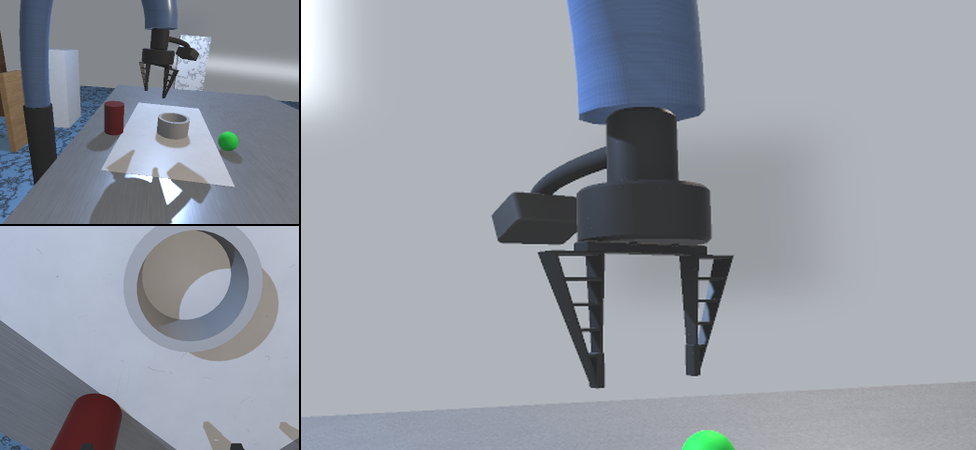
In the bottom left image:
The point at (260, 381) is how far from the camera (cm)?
It's 25.1 centimetres away.
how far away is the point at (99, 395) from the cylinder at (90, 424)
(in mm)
I get 42 millimetres.
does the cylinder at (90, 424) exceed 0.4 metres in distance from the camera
No
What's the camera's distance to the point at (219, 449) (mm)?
Somewhere near 291 millimetres.
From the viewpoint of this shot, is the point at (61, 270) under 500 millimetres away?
Yes
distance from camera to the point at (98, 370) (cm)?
The depth is 25.4 centimetres.
